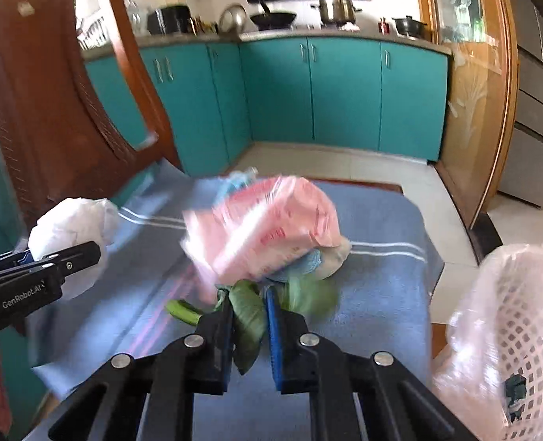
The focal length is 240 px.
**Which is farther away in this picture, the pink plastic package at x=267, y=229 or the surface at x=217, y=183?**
The surface at x=217, y=183 is farther.

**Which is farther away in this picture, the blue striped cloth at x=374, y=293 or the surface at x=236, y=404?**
The blue striped cloth at x=374, y=293 is farther.

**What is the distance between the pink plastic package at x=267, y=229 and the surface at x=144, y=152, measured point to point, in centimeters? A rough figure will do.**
Straight line: 29 centimeters.

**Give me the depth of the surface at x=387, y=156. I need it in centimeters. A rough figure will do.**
The surface at x=387, y=156 sits about 141 centimeters away.

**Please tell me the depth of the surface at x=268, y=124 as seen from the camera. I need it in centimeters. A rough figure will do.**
I'd estimate 151 centimeters.

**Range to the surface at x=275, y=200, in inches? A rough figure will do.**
The surface at x=275, y=200 sits about 7 inches away.

